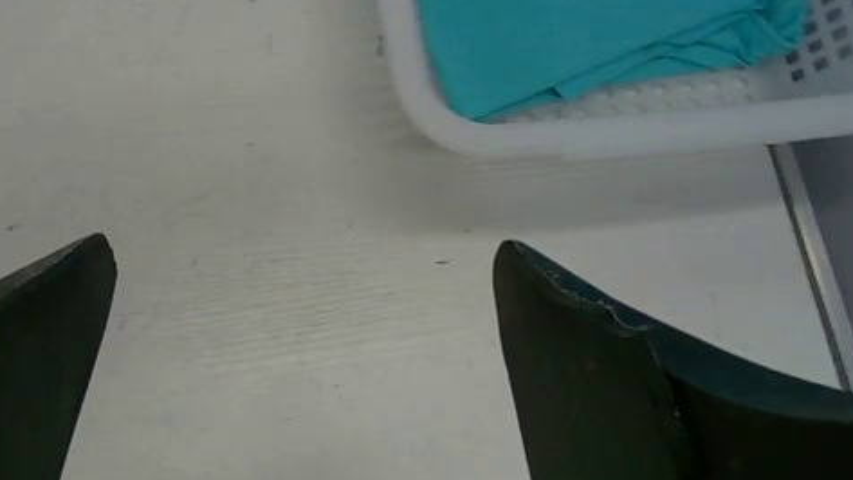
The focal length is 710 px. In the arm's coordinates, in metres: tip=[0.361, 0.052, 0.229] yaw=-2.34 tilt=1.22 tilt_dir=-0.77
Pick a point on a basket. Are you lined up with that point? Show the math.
Basket: pixel (655, 130)
Where the gripper would land if lowered straight down: (315, 350)
Offset right in the image: about 0.135 m
Offset up in the image: about 0.076 m
Image right, in the arm's axes = (cos(yaw), sin(yaw)) = (cos(-2.34), sin(-2.34)) = (-0.696, -0.718)
Image up, in the arm's axes = (-sin(yaw), cos(yaw)) = (0.718, -0.696)
Move = offset right * image right + offset up * image up = 0.135 * (-0.696, -0.718) + 0.076 * (0.718, -0.696) = (-0.039, -0.150) m
New position = tip + move = (0.361, 0.052) + (-0.039, -0.150) = (0.322, -0.098) m
Length of the move = sqrt((-0.039)^2 + (-0.150)^2) = 0.155 m
Lined up (within 0.02 m)? 0.155 >= 0.02, so no
